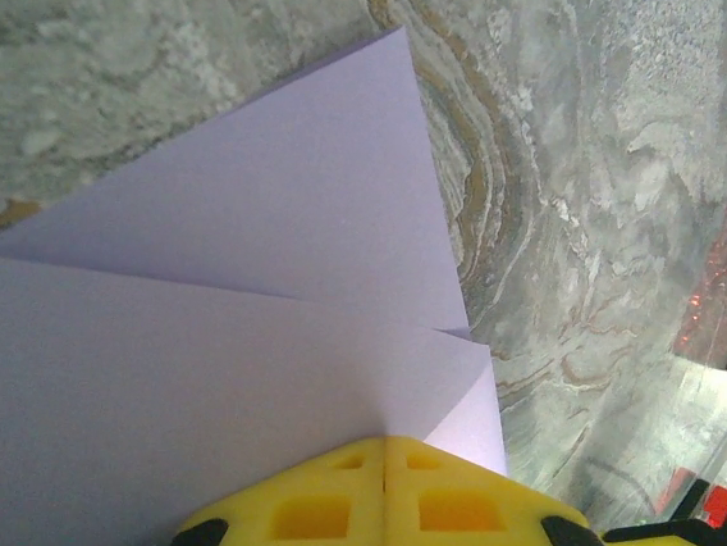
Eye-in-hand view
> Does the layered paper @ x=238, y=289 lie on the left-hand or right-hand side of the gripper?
Going by the photo, left.
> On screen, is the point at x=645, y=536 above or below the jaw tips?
In the image, the point at x=645, y=536 is below the jaw tips.
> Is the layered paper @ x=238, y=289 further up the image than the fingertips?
Yes.
